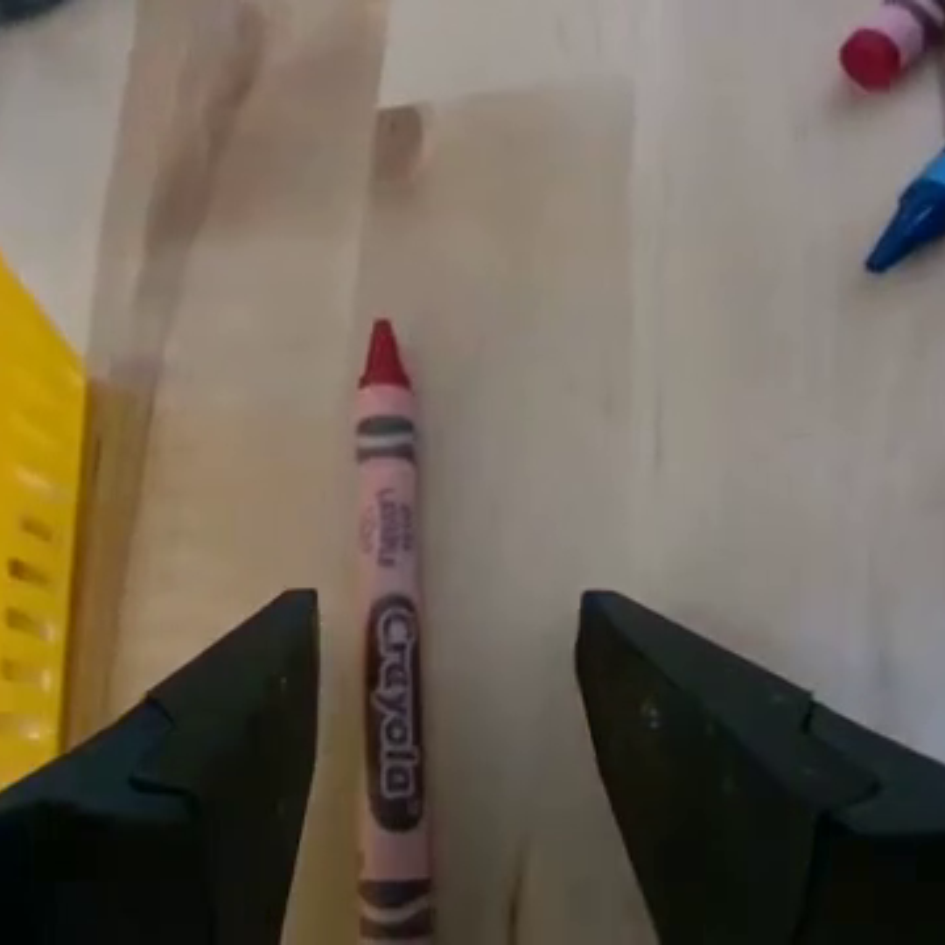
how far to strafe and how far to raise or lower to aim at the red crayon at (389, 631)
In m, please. left by 0.008 m, then down by 0.002 m
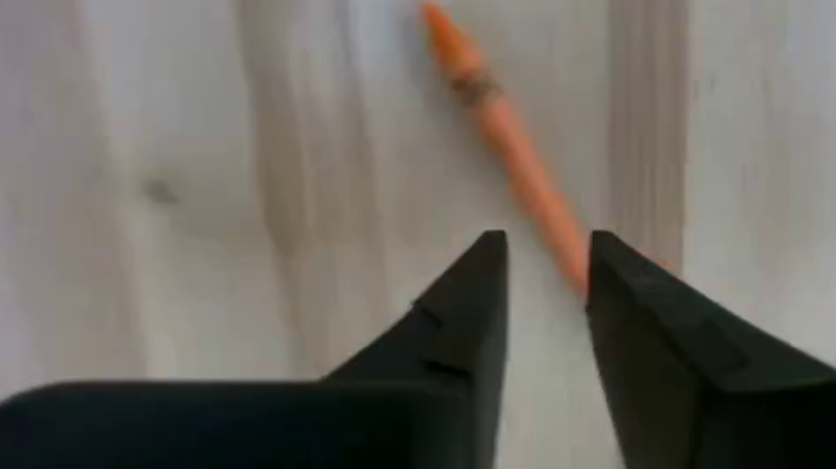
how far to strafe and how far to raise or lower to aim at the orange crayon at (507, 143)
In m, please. left by 0.010 m, then up by 0.014 m
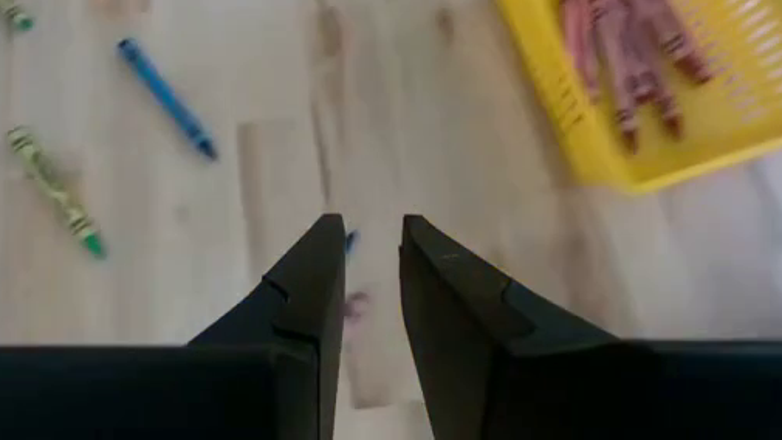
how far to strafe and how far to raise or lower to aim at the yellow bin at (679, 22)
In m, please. right by 0.180 m, then up by 0.029 m
